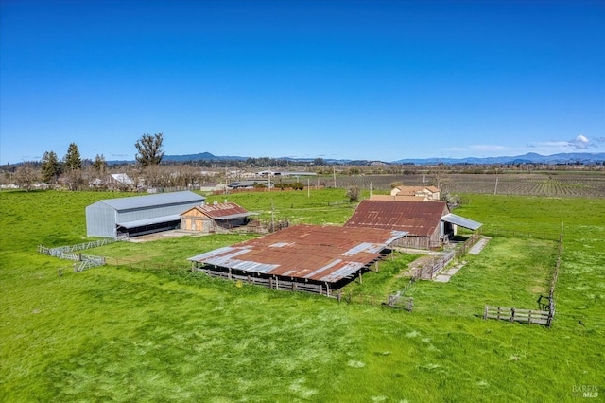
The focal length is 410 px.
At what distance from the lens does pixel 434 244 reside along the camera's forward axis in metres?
41.4

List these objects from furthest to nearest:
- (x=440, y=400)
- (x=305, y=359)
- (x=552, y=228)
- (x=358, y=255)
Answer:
(x=552, y=228) > (x=358, y=255) > (x=305, y=359) > (x=440, y=400)

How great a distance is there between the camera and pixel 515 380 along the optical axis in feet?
54.4

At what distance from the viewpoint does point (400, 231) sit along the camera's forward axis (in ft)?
134

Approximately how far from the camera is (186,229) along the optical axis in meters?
55.0

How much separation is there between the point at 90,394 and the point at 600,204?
88.1 metres

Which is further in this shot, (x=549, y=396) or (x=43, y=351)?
(x=43, y=351)

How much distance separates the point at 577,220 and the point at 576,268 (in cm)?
3138

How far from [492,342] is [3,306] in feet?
99.1

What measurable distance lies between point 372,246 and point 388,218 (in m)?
11.5

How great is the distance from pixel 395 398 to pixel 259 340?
25.1 ft

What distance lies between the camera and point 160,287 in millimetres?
29359

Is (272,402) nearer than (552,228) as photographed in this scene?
Yes

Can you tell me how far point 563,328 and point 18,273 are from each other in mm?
39949

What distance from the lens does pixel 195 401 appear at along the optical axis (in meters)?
15.9

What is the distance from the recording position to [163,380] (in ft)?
57.5

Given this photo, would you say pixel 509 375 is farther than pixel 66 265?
No

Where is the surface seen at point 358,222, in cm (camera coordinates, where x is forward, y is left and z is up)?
(4600, -632, -239)

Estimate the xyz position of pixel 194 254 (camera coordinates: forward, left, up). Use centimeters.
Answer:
(3888, 1027, -507)

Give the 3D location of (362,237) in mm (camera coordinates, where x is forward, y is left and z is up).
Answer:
(37531, -5500, -3335)

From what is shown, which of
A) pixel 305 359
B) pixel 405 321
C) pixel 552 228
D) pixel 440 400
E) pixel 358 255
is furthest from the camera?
pixel 552 228

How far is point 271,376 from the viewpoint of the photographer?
17.4 meters

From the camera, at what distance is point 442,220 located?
4297 centimetres
